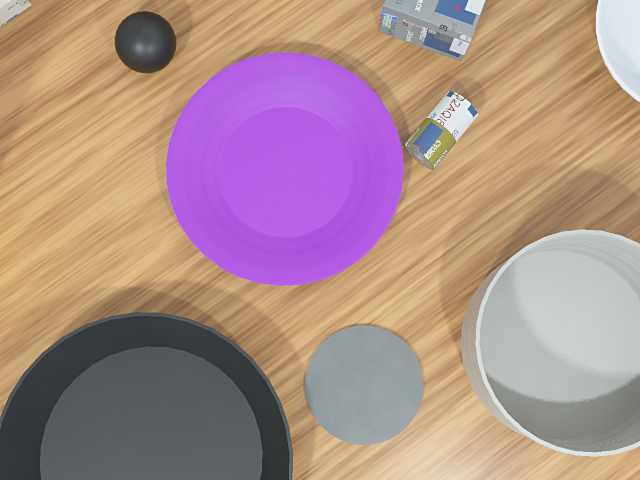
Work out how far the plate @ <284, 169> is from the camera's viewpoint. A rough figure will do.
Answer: about 83 centimetres
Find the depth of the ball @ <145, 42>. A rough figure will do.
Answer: about 80 centimetres
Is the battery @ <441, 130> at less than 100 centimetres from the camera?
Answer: yes
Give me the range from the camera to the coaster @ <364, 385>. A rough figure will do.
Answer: about 81 centimetres
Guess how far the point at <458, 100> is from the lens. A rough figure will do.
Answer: about 81 centimetres
